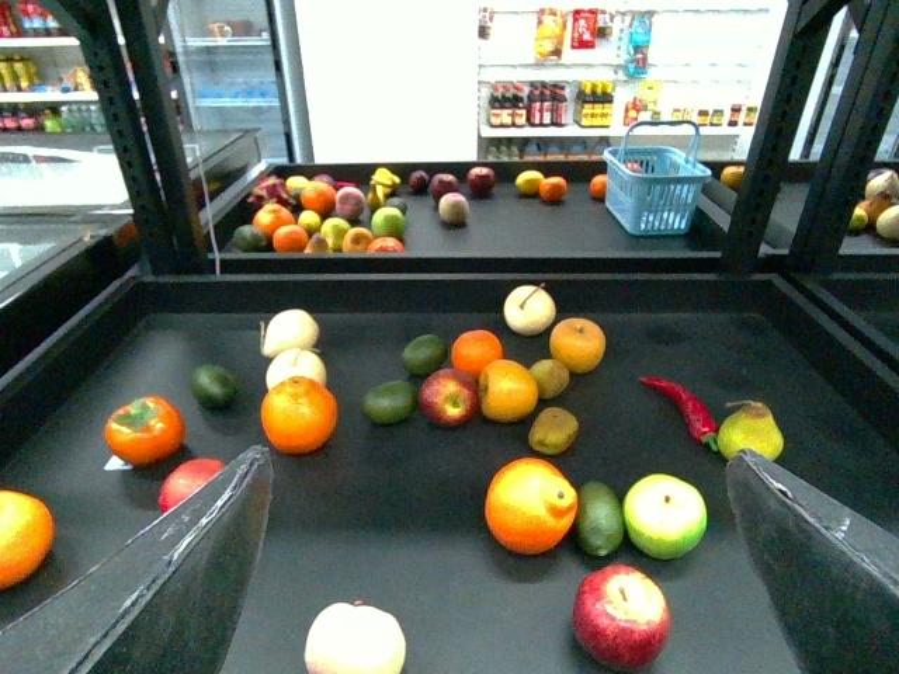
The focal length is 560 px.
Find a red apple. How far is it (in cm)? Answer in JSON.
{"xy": [621, 615], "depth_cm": 46.6}
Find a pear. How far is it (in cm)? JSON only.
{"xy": [752, 430], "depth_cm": 68.2}
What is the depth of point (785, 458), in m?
0.707
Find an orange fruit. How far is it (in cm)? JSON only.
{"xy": [531, 504], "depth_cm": 55.4}
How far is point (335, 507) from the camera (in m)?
0.646
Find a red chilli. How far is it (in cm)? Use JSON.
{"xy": [694, 414], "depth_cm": 75.4}
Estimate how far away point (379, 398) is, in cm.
76.0
